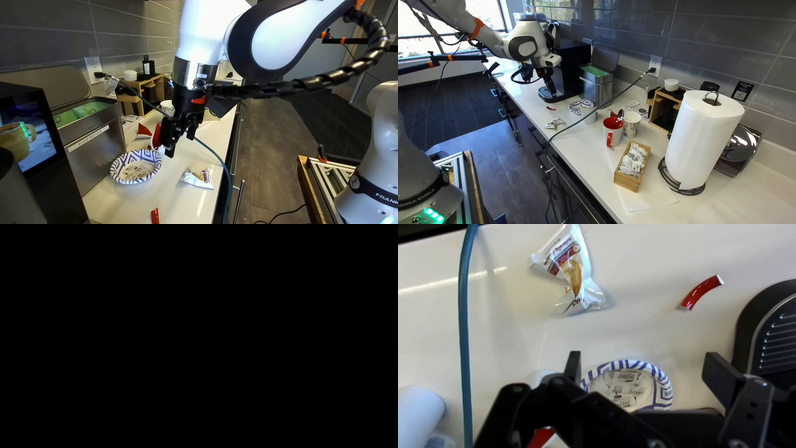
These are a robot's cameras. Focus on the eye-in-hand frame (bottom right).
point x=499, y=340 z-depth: 12 inches
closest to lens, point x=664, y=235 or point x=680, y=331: point x=664, y=235
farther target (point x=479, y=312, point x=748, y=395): point x=479, y=312
